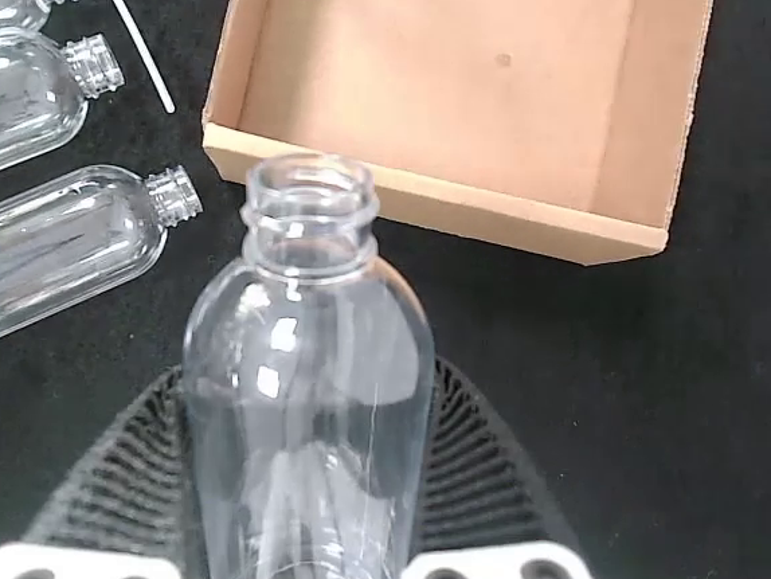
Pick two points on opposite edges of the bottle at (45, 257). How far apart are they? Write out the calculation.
True span ~ 4.2 cm
Opposite edges: (18, 195), (67, 307)
Apparent span = sqrt((67 - 18)**2 + (307 - 195)**2) = 122 px
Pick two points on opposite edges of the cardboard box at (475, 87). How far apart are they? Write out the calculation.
True span ~ 15.4 cm
Opposite edges: (220, 42), (688, 126)
Apparent span = sqrt((688 - 220)**2 + (126 - 42)**2) = 475 px
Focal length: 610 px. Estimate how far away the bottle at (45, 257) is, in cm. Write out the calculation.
Distance = focal length * true span / apparent span = 610 * 4.2 / 122 = 21.0 cm
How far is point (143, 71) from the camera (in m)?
0.24
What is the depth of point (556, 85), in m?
0.25
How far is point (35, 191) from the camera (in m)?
0.22
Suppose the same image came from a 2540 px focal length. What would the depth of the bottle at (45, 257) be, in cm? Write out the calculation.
Distance = focal length * true span / apparent span = 2540 * 4.2 / 122 = 87.4 cm
